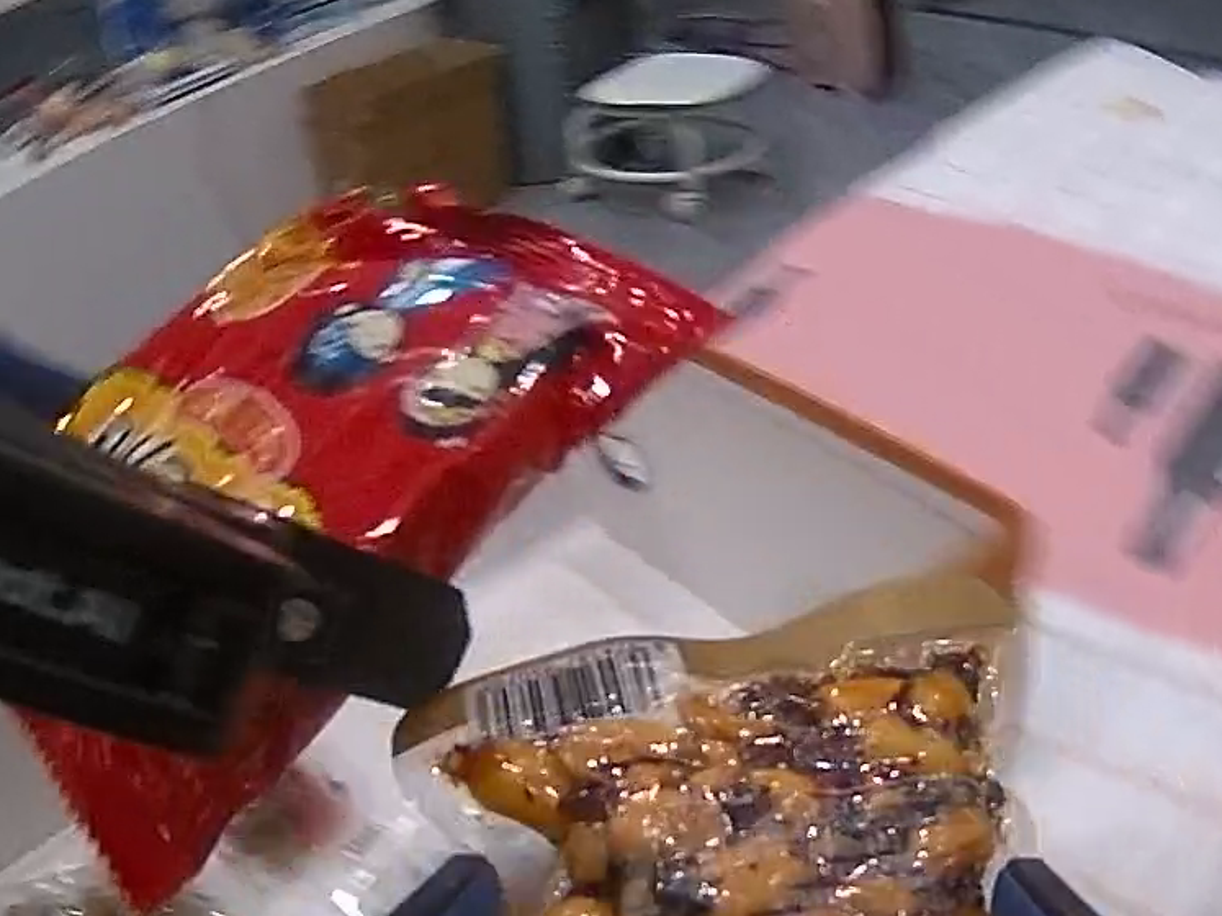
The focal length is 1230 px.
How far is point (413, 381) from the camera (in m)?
0.184
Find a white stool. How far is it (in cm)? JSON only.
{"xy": [655, 120], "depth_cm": 163.1}
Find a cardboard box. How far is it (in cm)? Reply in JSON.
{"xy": [401, 120], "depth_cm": 159.0}
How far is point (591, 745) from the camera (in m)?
0.142
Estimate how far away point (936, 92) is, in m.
2.125
